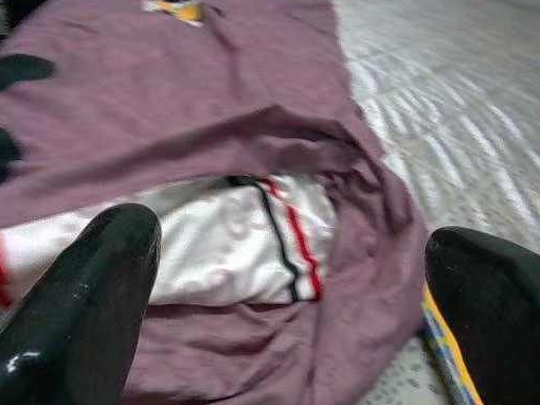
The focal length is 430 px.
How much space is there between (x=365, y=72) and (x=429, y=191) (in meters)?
0.281

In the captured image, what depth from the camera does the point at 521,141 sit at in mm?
603

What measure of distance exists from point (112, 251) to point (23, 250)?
16.6 cm

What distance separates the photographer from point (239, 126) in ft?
0.911

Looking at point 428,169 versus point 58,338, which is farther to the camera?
point 428,169

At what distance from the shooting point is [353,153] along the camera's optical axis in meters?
0.293

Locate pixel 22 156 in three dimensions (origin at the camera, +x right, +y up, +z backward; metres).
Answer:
(-0.181, 0.034, -0.315)

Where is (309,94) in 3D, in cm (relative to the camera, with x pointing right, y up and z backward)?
(4.6, 12.4, -50.0)

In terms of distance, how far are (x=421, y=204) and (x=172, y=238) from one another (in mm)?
280

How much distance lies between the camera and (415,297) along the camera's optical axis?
24.7 centimetres

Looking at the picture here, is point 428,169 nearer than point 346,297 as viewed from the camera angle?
No

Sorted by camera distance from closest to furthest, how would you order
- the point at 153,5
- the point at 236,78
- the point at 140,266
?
the point at 140,266
the point at 236,78
the point at 153,5

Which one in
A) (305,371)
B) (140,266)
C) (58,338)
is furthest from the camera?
(305,371)

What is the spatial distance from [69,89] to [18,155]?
0.354 ft

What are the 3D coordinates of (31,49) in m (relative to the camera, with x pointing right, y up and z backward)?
(-0.256, 0.164, -0.462)

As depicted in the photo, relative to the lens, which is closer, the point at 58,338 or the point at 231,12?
the point at 58,338

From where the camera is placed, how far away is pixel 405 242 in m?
0.258

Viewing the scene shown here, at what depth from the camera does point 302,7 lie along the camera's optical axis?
29.66 inches

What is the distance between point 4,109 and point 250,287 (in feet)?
0.870

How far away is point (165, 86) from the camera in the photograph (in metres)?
0.451

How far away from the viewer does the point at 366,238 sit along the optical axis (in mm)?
281

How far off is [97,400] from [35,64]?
450 millimetres

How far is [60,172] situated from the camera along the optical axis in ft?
0.772
